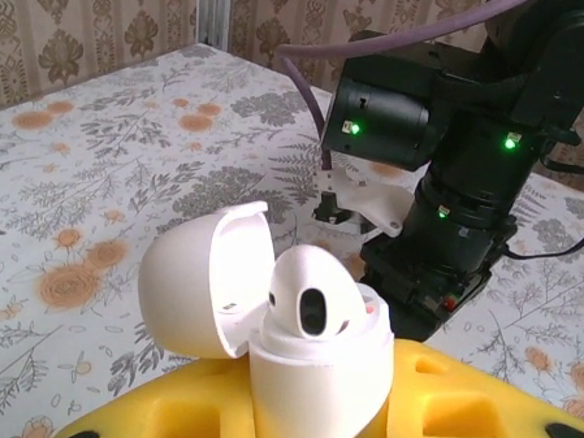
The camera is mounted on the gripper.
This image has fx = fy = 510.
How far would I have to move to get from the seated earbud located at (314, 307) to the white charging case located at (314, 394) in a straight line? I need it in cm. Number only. 1.1
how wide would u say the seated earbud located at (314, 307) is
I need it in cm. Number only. 1.2
